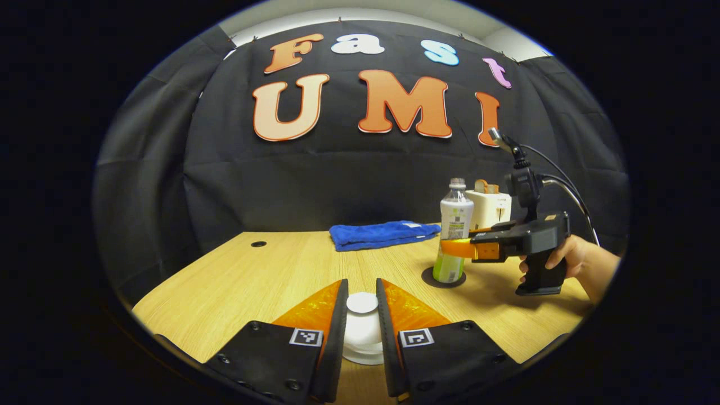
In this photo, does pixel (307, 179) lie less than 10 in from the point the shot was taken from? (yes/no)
no
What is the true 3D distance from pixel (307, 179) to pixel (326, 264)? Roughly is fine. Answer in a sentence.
My estimate is 14 in.
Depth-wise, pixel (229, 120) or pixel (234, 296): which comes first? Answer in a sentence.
I'd say pixel (234, 296).
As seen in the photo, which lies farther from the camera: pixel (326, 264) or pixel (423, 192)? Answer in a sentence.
The farther one is pixel (423, 192).
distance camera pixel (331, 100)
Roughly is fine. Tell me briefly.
Somewhere near 22 in.
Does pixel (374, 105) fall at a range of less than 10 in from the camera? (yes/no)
no
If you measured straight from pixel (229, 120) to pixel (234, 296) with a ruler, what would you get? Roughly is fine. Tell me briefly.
About 28 in, straight-line.
